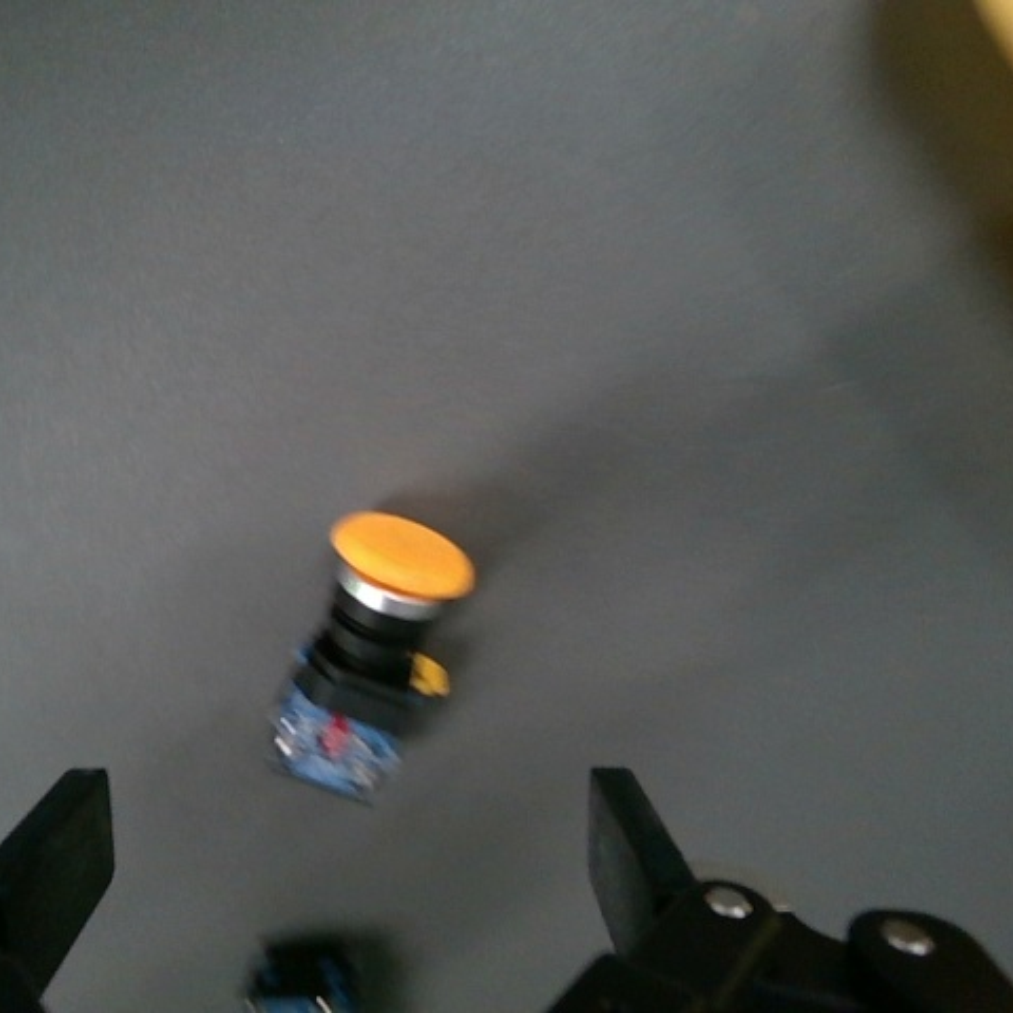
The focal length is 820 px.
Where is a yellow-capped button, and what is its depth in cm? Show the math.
Location: (397, 553)
Edges: (335, 529), (474, 585)
Size in the image = √((474 − 335)² + (585 − 529)²) = 150 px
Actual size ≈ 4.2 cm
Distance = focal length × actual size / size in the image = 820 × 4.2 / 150 = 23.0 cm
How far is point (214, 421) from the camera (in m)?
0.239
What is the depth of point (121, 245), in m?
0.228
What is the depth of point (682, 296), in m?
0.219
